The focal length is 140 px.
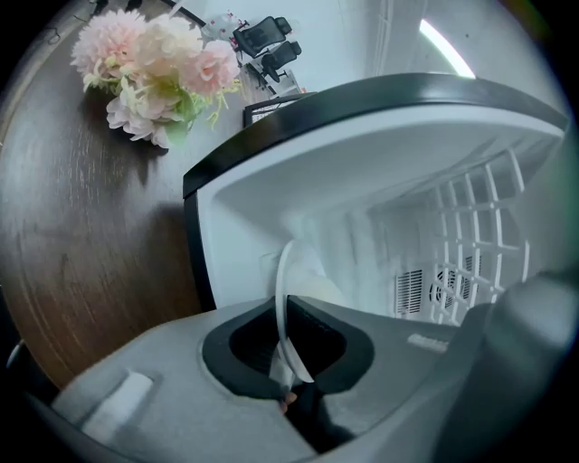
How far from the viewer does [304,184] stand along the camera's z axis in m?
0.09

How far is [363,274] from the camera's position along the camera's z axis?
22.3cm

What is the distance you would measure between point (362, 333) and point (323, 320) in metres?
0.02

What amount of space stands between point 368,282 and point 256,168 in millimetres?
259

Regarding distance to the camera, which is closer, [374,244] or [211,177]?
[211,177]

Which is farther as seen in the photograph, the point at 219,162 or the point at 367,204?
the point at 367,204

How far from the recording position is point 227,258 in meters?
0.09

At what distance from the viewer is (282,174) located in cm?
6.7

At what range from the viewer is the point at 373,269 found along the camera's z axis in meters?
0.22

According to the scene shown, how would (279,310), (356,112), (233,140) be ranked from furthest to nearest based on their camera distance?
(279,310) → (233,140) → (356,112)

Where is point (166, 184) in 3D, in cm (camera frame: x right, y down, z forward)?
(-11.0, -4.2, 9.5)

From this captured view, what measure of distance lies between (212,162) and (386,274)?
0.29 meters

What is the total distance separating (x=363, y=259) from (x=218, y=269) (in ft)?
0.75

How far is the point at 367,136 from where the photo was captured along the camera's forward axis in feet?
0.14

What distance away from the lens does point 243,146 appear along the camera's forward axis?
0.203 feet

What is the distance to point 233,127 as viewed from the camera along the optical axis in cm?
18.9

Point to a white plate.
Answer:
[283, 279]

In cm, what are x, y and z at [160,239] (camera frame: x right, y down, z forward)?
(-10.4, 0.7, 8.8)
